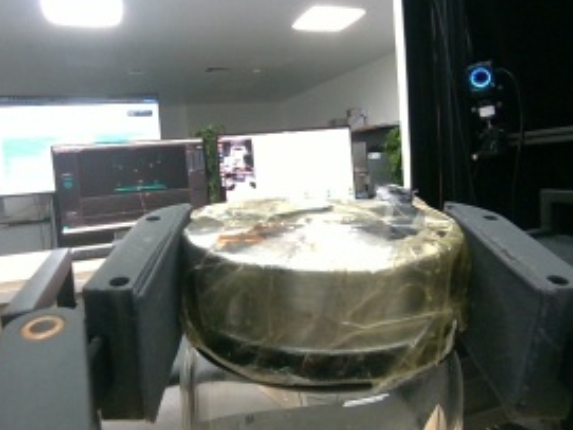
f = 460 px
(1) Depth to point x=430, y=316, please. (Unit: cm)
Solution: 7.7
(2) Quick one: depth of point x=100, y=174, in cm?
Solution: 176.3
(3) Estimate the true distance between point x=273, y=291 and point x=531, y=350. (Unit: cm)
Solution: 4.2
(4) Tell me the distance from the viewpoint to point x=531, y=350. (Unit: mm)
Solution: 74
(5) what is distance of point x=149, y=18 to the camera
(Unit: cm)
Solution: 397.6
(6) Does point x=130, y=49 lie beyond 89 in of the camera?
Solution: yes
